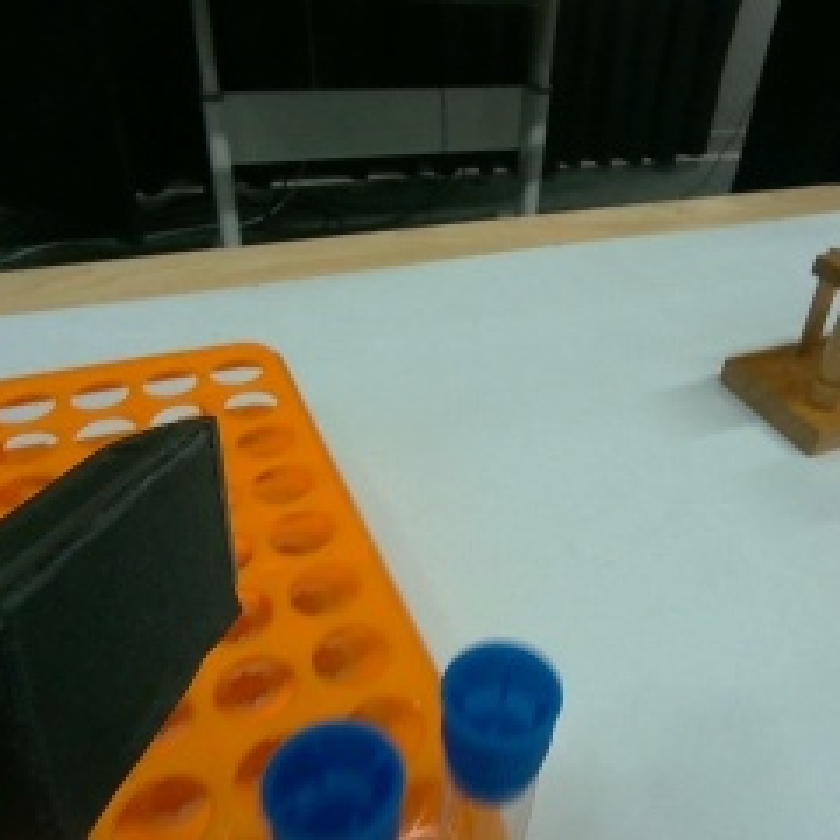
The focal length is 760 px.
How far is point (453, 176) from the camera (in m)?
2.410
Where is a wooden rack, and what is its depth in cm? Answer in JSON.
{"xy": [817, 386], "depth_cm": 35.2}
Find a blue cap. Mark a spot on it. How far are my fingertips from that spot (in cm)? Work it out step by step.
Where the fingertips would meet: at (590, 472), depth ≈ 11.4 cm
Blue cap: at (502, 684), depth ≈ 10.6 cm
Ahead = object depth − fingertip depth = 10.6 − 11.4 = -0.8 cm
Right of the fingertips ≈ -1.3 cm
Down from the fingertips ≈ 2.9 cm
Total distance = √(ahead² + right² + down²) = √((-0.8)² + (-1.3)² + 2.9²) = 3.3 cm
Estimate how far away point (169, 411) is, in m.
0.258
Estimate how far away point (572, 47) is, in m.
2.287
